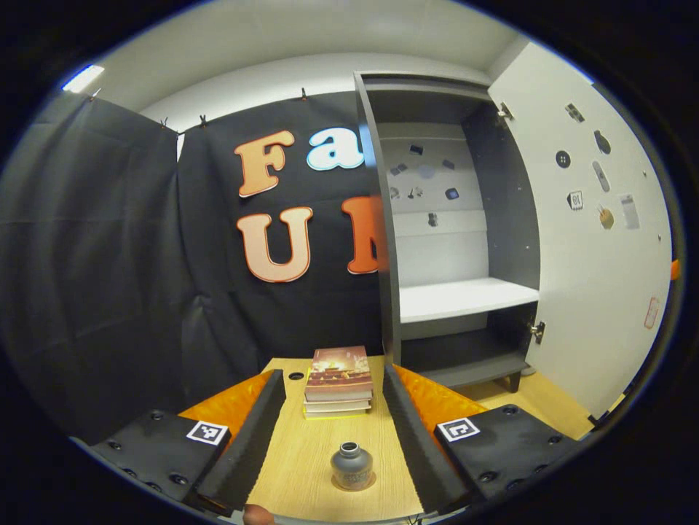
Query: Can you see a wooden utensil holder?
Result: no
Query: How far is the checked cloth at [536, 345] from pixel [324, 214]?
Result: I don't see a checked cloth.
